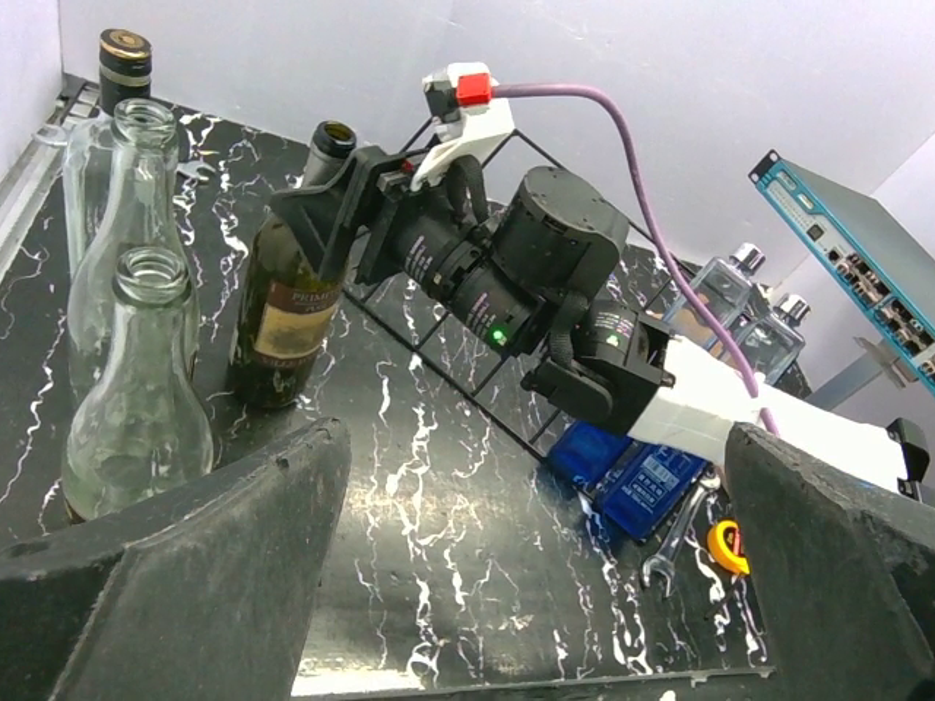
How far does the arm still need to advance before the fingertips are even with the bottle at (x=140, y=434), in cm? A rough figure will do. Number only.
11

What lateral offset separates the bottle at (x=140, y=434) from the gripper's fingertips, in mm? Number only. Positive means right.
-220

